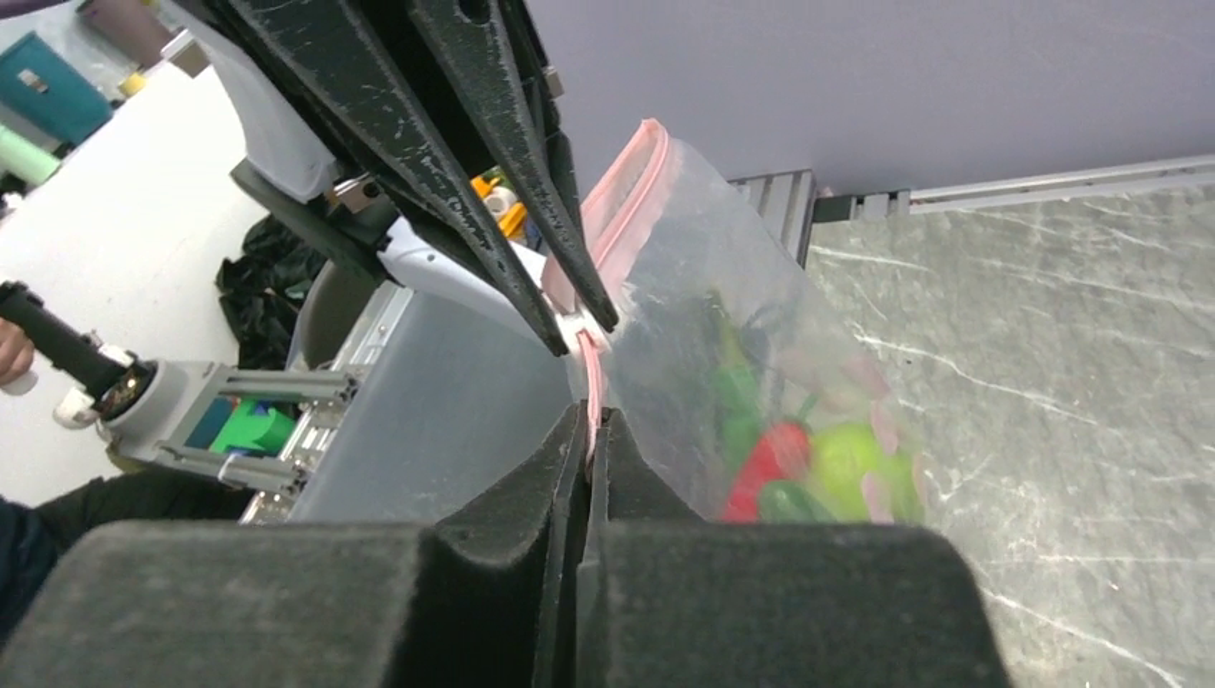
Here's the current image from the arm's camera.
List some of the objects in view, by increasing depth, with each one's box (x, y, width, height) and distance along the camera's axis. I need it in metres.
teal bin: [0, 32, 113, 113], 1.955 m
black plastic bag: [216, 216, 109, 154], 2.316 m

